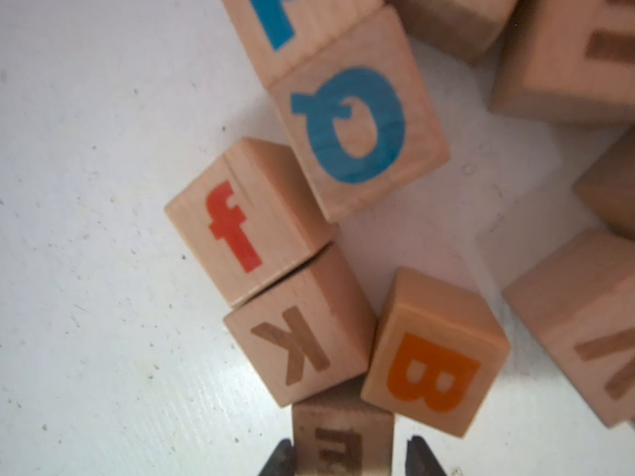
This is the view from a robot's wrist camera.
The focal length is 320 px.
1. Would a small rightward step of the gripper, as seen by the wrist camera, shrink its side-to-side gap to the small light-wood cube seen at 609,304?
Yes.
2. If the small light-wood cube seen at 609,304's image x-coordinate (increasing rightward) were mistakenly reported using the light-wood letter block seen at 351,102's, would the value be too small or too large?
Too small.
